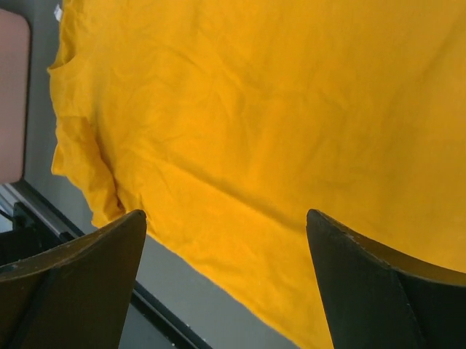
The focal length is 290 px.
> If we only count the gripper's forward direction, how far is the cloth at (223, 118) from the fingertips, in mm?
about 138 millimetres
